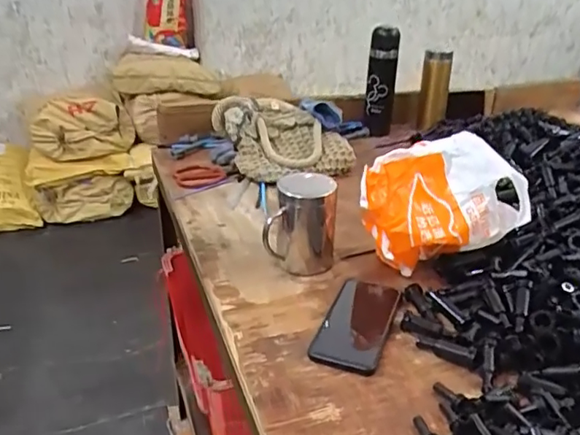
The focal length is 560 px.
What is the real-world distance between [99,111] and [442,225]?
5.751 ft

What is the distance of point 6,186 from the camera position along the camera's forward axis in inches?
86.13

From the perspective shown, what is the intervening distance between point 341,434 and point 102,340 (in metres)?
1.361

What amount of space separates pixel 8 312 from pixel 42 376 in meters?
0.320

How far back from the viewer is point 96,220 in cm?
227.5

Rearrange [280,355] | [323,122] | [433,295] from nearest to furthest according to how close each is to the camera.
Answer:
[280,355] < [433,295] < [323,122]

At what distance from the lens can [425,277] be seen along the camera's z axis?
736 millimetres

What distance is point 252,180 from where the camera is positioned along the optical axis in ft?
3.222

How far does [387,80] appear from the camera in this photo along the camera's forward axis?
3.836 ft

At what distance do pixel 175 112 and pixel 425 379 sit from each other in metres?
0.719

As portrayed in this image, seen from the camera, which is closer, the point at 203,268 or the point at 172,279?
the point at 203,268

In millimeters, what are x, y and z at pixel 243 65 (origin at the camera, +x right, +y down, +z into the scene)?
(-217, -709, 2589)

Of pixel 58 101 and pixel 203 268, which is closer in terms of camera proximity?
pixel 203 268

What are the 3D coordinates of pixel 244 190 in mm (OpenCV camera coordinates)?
(-79, -46, 953)

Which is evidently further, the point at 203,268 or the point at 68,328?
the point at 68,328

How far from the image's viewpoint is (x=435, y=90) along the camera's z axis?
4.048 feet

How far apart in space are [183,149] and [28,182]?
1302 mm

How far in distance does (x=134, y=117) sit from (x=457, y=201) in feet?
5.829

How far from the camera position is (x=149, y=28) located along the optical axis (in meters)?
2.268

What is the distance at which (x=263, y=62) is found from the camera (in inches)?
99.14

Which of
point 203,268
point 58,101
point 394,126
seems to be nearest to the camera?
point 203,268

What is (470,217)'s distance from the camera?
68.5cm

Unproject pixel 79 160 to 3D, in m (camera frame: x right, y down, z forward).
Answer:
(-0.832, -0.226, 2.198)
